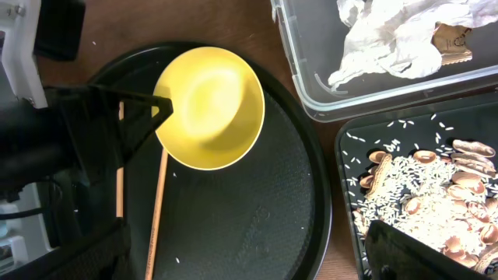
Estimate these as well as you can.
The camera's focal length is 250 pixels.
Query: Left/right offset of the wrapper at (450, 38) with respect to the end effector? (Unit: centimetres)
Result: 17.4 to the right
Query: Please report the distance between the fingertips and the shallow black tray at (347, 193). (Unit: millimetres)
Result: 200
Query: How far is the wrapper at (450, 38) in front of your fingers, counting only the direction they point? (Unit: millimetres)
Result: 161
